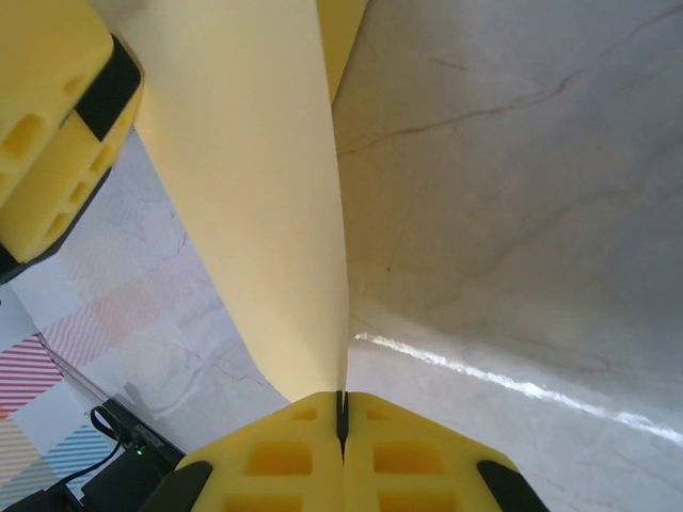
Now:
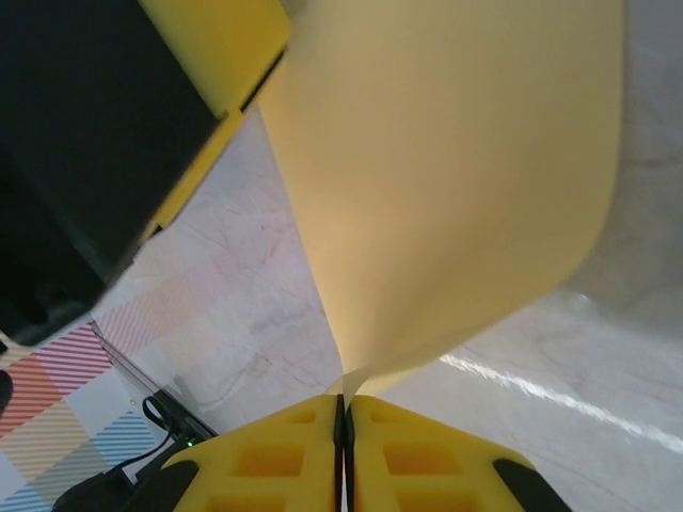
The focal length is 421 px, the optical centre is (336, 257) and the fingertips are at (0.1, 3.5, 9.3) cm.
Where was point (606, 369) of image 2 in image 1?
[487, 332]
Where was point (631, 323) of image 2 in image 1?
[501, 283]
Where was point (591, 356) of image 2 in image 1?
[472, 321]
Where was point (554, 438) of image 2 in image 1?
[454, 411]
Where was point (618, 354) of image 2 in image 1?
[494, 316]
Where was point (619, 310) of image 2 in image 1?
[488, 272]
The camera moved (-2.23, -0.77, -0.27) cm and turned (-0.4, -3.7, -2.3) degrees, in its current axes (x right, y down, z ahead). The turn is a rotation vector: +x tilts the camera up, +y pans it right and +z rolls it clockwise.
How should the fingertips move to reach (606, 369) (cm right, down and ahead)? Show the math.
Same point in image 1: (487, 332)
Lens distortion: small
Corrected for the turn = (487, 332) rotated by (0.4, 3.7, 2.3) degrees = (515, 338)
Parallax in x = 515 - 606 = -91 px
Pixels from centre = 515 - 336 = 179 px
Depth = (focal length * move right - pixels from centre * move ahead) / parallax = (421 * (-2.23) - 179 * (-0.27)) / (-91) = (-938.83 - (-48.33)) / (-91) = -890.5 / (-91) = 9.8 cm
Right of the camera = (x - centre x) * depth / focal length = (606 - 336) * 9.8 / 421 = 6.3 cm
Down from the camera = (y - centre y) * depth / focal length = (369 - 257) * 9.8 / 421 = 2.6 cm
Offset = (right, down, depth) - fingertips = (6.3, 2.6, 9.8) - (0.1, 3.5, 9.3) = (6.2, -0.9, 0.5) cm
Between the fingers? no
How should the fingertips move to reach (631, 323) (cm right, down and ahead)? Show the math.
Same point in image 1: (501, 283)
Lens distortion: small
Corrected for the turn = (501, 283) rotated by (0.4, 3.7, 2.3) degrees = (532, 288)
Parallax in x = 532 - 631 = -99 px
Pixels from centre = 532 - 336 = 196 px
Depth = (focal length * move right - pixels from centre * move ahead) / parallax = (421 * (-2.23) - 196 * (-0.27)) / (-99) = (-938.83 - (-52.92)) / (-99) = -885.91 / (-99) = 8.9 cm
Right of the camera = (x - centre x) * depth / focal length = (631 - 336) * 8.9 / 421 = 6.2 cm
Down from the camera = (y - centre y) * depth / focal length = (323 - 257) * 8.9 / 421 = 1.4 cm
Offset = (right, down, depth) - fingertips = (6.2, 1.4, 8.9) - (0.1, 3.5, 9.3) = (6.1, -2.1, -0.4) cm
Between the fingers? no
